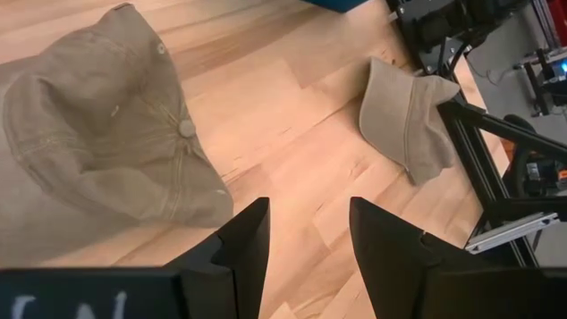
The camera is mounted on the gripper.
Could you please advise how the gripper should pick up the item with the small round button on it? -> Pinch a fold of the fabric gently and lift it slowly so that it keeps its shape.
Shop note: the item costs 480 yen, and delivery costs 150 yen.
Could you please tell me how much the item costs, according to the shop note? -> 480 yen
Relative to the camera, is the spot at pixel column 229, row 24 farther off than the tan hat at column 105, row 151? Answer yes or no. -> yes
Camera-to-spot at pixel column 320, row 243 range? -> ~34.8 centimeters
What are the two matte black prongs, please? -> The gripper's fingers
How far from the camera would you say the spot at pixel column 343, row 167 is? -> ~38.6 centimeters
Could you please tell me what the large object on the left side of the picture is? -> It is a tan fabric cap.
